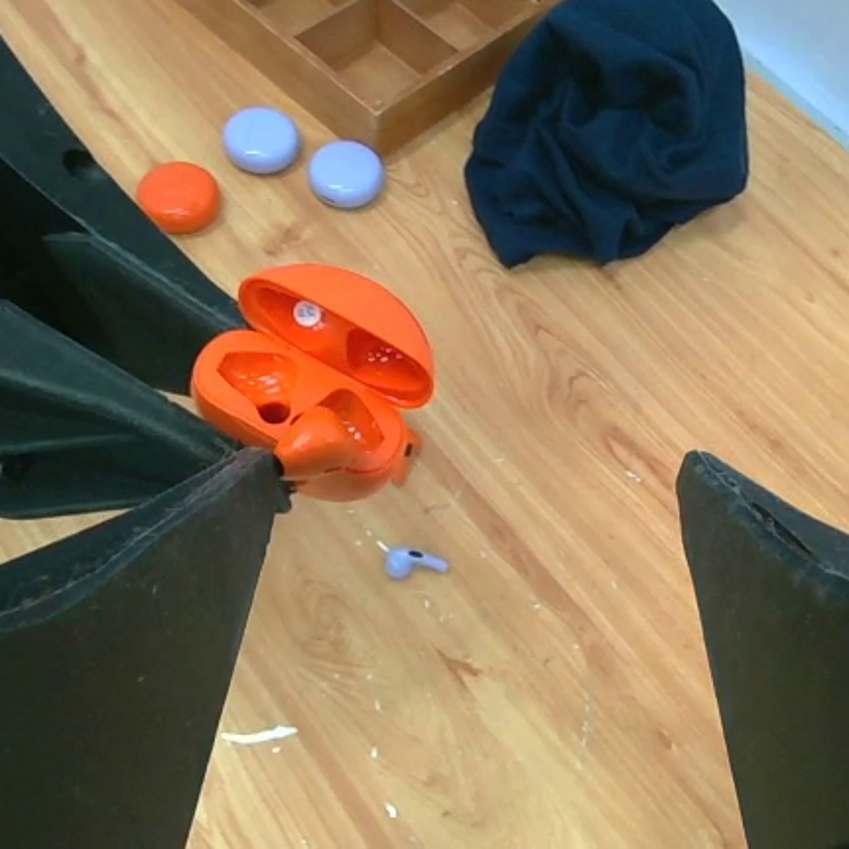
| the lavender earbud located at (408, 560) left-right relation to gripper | left |
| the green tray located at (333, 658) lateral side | green tray not found |
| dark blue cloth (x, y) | (613, 111) |
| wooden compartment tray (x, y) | (436, 85) |
